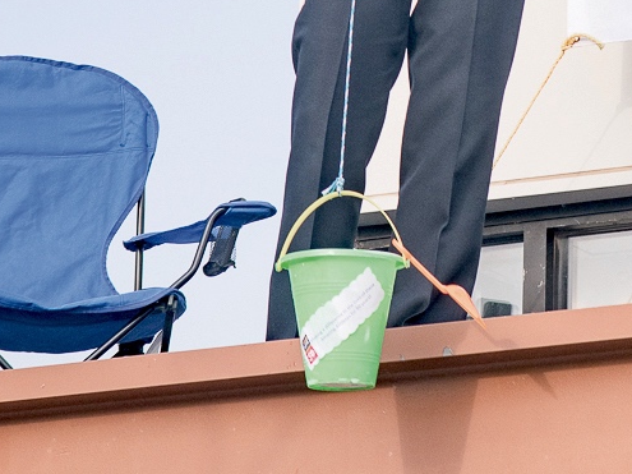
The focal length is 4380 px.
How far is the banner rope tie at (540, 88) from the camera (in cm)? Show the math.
Edge pixels: (602, 42), (492, 162)
Physical span ≈ 40.1 cm
Apparent span = √((602 − 492)² + (162 − 42)²) = 163 px
Depth = focal length × physical span ÷ apparent span = 4380 × 40.1 ÷ 163 = 1077.5 cm
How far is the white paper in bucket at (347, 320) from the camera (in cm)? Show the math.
Edge pixels: (301, 352), (379, 281)
Physical span ≈ 16.7 cm
Apparent span = √((379 − 301)² + (352 − 281)²) = 105 px
Depth = focal length × physical span ÷ apparent span = 4380 × 16.7 ÷ 105 = 696.6 cm
